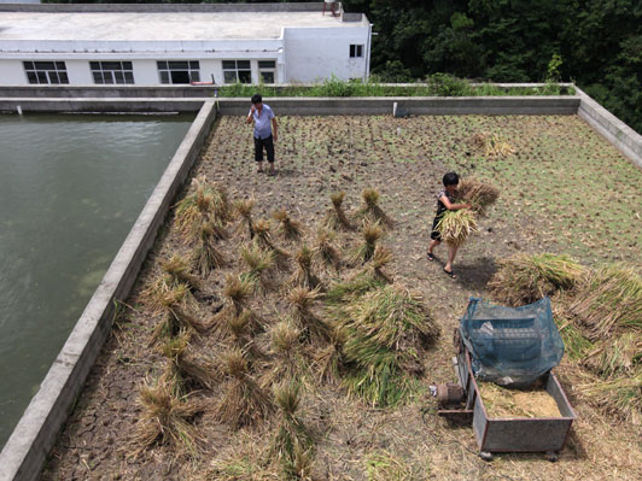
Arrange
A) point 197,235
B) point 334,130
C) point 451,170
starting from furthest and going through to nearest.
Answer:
point 334,130 > point 451,170 > point 197,235

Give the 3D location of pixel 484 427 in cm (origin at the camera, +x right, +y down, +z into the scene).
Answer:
(135, 154, 423)

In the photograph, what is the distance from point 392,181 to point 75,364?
230 inches

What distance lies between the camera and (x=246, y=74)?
2141 centimetres

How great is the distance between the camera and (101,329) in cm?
544

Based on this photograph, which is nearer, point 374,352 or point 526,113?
point 374,352

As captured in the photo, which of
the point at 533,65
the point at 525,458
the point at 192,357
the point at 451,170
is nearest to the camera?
the point at 525,458

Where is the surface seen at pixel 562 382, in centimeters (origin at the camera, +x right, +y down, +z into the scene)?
(237, 140, 504)

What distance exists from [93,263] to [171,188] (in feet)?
5.72

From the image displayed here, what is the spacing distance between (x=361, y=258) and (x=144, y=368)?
9.69ft

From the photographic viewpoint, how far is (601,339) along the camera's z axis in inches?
212

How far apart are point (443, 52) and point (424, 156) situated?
24625 millimetres

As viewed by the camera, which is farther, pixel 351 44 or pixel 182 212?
pixel 351 44

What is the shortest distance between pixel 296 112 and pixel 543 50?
25050 mm

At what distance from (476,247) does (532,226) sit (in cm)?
116

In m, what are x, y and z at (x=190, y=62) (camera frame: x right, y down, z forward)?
(-5.39, -7.35, 20.92)

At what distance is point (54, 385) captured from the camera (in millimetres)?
4618

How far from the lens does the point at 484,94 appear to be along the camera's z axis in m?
12.4

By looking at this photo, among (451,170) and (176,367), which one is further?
(451,170)

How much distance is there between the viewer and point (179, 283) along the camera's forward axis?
6039 millimetres

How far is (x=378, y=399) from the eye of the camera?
481 cm

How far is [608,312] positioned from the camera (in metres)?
5.51

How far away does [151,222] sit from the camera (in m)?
7.14
